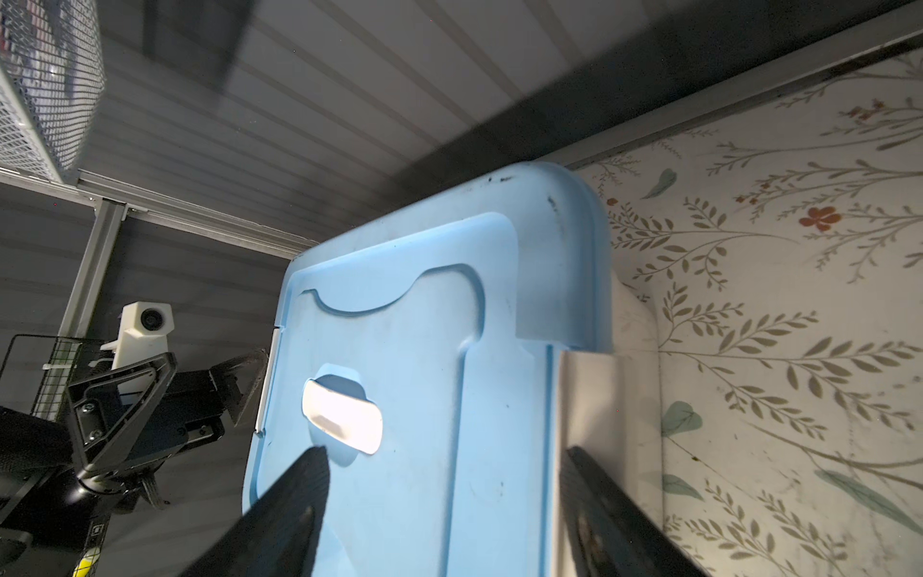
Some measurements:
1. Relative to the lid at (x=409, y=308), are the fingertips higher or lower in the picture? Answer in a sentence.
The fingertips are lower in the picture.
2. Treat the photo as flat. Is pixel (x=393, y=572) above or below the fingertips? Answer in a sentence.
Pixel (x=393, y=572) appears below the fingertips in the photo.
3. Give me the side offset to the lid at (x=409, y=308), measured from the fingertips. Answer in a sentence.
To be in line with the lid at (x=409, y=308), the fingertips should slide 0.016 m to the left.
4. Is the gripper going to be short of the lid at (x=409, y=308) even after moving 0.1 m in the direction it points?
no
